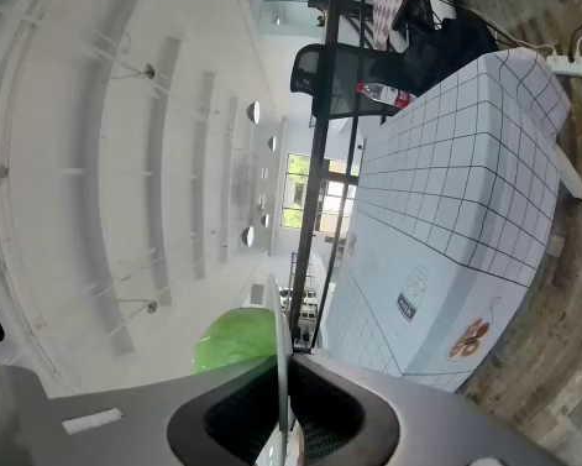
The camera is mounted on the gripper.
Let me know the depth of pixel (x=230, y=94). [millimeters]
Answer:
Around 4320mm
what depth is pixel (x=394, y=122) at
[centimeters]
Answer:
Around 61.1cm
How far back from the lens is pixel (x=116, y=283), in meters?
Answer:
Around 2.110m
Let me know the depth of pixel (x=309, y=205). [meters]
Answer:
Around 1.140m
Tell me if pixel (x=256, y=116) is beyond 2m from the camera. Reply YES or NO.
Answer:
YES
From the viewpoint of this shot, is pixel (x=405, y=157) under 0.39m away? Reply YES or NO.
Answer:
NO
